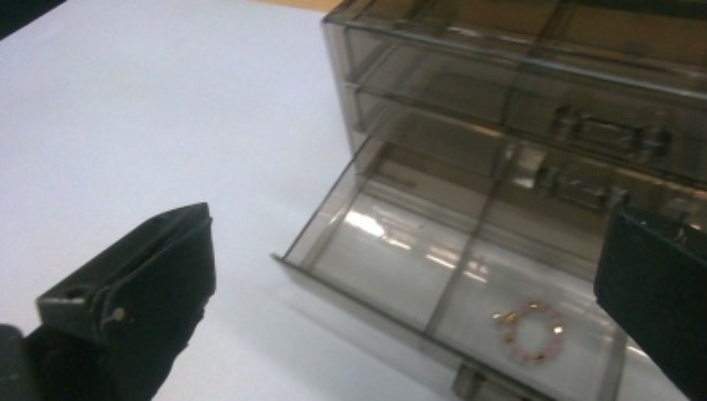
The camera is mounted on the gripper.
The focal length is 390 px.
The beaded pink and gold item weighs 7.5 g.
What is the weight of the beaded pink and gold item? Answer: It weighs 7.5 g.
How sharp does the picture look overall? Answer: The picture is somewhat soft and blurry rather than crisp.
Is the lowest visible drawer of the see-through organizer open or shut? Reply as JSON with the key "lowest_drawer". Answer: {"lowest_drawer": "open"}
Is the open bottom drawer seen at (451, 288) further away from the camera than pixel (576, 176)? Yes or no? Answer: yes
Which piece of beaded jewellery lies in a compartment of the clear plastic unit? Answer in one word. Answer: Bracelet
